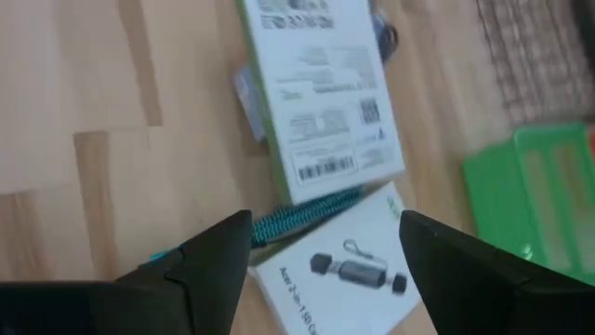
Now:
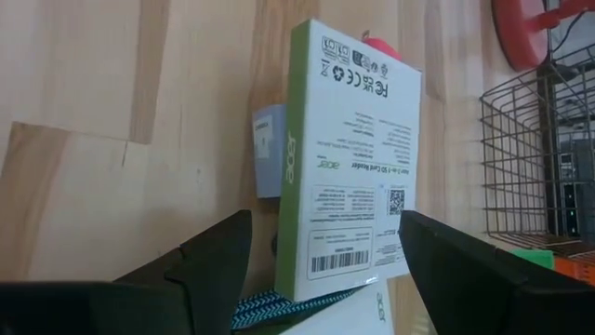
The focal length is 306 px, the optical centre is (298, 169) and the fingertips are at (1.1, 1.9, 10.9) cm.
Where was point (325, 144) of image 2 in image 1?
[284, 81]
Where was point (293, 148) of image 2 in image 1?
[260, 92]
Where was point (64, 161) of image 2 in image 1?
[110, 152]
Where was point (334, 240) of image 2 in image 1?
[315, 153]
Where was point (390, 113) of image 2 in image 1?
[340, 40]
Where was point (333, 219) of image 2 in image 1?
[310, 138]
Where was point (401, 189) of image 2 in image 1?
[371, 101]
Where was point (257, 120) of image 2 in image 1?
[236, 82]
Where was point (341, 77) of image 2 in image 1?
[284, 25]
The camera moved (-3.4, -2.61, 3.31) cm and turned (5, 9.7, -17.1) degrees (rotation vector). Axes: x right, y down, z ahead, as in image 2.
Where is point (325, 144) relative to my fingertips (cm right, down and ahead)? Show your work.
Same point in image 1: (284, 81)
Lens distortion: small
With the camera's turn undone = (284, 81) rotated by (-5, -9.7, 17.1) degrees = (256, 100)
Parallax in x = 256 - 325 = -69 px
Pixels from centre = 256 - 298 = -42 px
Depth = (focal length * move right - pixels from centre * move ahead) / parallax = (306 * (-3.4) - (-42) * 3.31) / (-69) = (-1040.4 - (-139.02)) / (-69) = -901.38 / (-69) = 13.1 cm
Right of the camera = (x - centre x) * depth / focal length = (325 - 298) * 13.1 / 306 = 1.2 cm
Down from the camera = (y - centre y) * depth / focal length = (144 - 169) * 13.1 / 306 = -1.1 cm
From the fingertips = (right, down, depth) - fingertips = (1.2, -1.1, 13.1) - (1.1, 1.9, 10.9) = (0.1, -3.0, 2.2) cm
Between the fingers? no
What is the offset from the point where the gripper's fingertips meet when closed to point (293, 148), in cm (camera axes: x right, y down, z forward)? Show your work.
Same point in image 1: (260, 92)
Lens distortion: small
With the camera's turn undone = (260, 92) rotated by (-5, -9.7, 17.1) degrees = (229, 102)
Parallax in x = 229 - 293 = -64 px
Pixels from centre = 229 - 298 = -69 px
Depth = (focal length * move right - pixels from centre * move ahead) / parallax = (306 * (-3.4) - (-69) * 3.31) / (-64) = (-1040.4 - (-228.39)) / (-64) = -812.01 / (-64) = 12.7 cm
Right of the camera = (x - centre x) * depth / focal length = (293 - 298) * 12.7 / 306 = -0.2 cm
Down from the camera = (y - centre y) * depth / focal length = (148 - 169) * 12.7 / 306 = -0.9 cm
From the fingertips = (right, down, depth) - fingertips = (-0.2, -0.9, 12.7) - (1.1, 1.9, 10.9) = (-1.3, -2.8, 1.8) cm
Between the fingers? no
